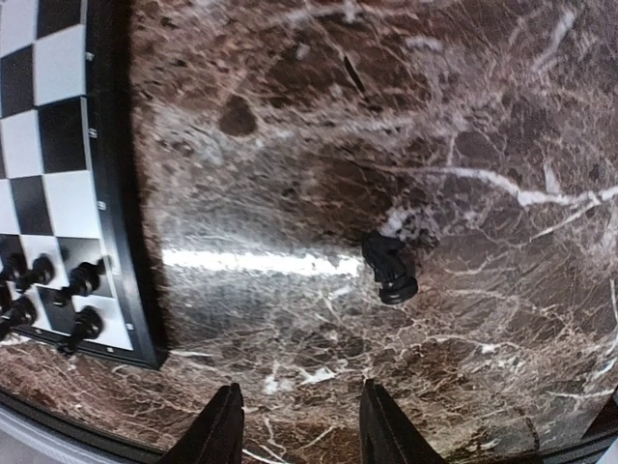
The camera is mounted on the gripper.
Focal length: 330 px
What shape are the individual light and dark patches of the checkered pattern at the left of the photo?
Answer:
The individual patches are square.
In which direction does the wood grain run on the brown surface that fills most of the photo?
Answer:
The brown surface does not show wood grain; it has a marble-like pattern with pale, irregular veins.
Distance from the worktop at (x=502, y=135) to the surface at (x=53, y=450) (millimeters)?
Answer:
508
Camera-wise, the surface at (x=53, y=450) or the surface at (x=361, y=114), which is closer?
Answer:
surface at (x=361, y=114)
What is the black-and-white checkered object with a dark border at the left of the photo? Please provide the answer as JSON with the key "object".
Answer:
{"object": "chessboard"}
